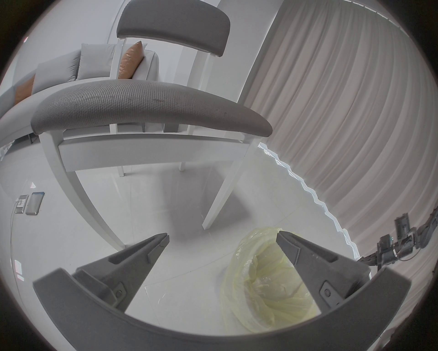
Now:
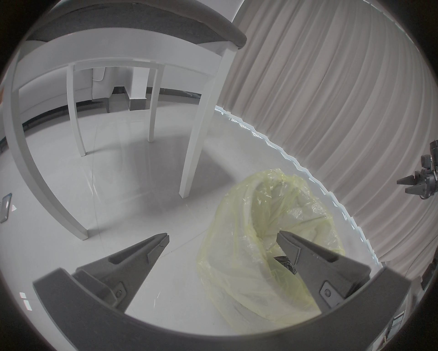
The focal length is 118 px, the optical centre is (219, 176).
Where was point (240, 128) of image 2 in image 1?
[264, 155]
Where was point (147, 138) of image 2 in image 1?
[178, 167]
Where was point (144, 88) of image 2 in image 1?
hidden
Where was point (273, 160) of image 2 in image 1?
[291, 194]
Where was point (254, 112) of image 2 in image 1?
[279, 141]
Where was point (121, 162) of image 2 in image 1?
[156, 188]
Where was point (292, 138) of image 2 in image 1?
[313, 170]
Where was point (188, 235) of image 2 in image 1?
[204, 260]
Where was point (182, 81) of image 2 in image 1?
hidden
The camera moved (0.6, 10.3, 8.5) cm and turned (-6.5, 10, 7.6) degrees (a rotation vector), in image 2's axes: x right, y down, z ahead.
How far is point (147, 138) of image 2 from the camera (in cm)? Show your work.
Match in image 1: (178, 167)
Lens distortion: too large to triangulate
Depth by eye ≈ 54.8 cm
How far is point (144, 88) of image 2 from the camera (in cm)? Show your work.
Match in image 1: hidden, so can't triangulate
Depth by eye ≈ 68.5 cm
